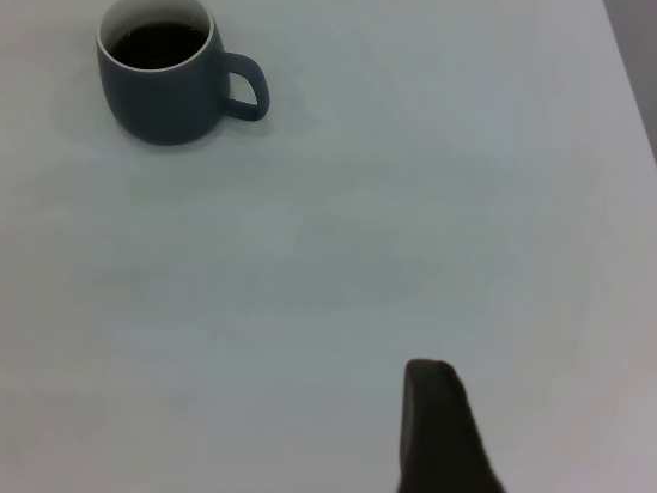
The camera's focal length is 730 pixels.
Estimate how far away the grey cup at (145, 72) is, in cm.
52.1
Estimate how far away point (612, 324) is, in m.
0.496
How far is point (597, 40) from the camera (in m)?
0.610
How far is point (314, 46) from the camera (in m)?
0.602
